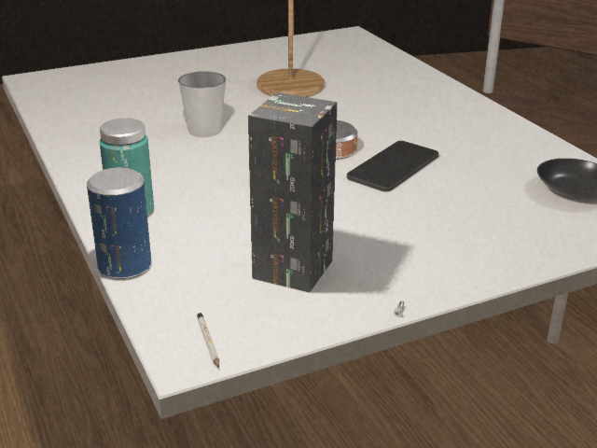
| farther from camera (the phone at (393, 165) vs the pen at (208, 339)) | The phone. |
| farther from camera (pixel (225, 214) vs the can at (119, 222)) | Pixel (225, 214). |
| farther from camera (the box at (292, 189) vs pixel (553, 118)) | Pixel (553, 118). |
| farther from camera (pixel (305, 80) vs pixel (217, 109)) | Pixel (305, 80). |
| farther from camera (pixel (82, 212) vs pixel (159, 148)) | Pixel (159, 148). |
